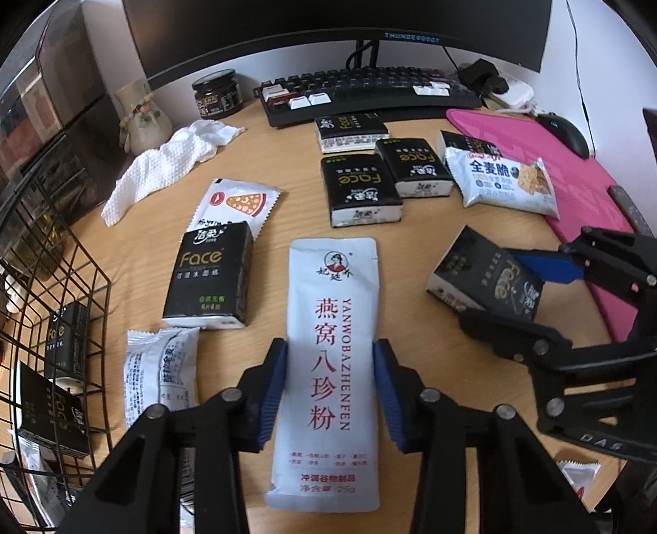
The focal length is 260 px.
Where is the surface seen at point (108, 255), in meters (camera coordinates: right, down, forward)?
(-0.203, -0.013, 0.176)

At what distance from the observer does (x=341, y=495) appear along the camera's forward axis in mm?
79

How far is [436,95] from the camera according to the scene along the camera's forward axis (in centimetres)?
27.1

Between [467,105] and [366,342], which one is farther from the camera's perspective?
[467,105]

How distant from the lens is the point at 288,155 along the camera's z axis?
22.4 cm

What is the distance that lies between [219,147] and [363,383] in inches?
10.62

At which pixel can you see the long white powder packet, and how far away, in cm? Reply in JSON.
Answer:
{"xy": [333, 362], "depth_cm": 11.2}

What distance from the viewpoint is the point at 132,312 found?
0.14 meters

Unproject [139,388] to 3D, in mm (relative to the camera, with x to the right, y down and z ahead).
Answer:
(-91, 57, 91)

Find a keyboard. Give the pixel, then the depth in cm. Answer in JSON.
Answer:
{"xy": [373, 94], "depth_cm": 26.0}

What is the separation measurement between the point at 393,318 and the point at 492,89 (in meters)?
0.45

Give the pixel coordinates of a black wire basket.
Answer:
(54,307)

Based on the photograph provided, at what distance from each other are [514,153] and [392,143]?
0.17m

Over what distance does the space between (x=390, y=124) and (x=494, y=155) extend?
120 mm

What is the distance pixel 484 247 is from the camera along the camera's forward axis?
0.417 feet

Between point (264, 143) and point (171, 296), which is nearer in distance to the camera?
point (171, 296)

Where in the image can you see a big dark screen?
(331, 21)

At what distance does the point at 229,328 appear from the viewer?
0.13 meters

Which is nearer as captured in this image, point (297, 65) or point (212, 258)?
point (212, 258)

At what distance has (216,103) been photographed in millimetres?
279

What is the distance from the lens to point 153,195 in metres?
0.21
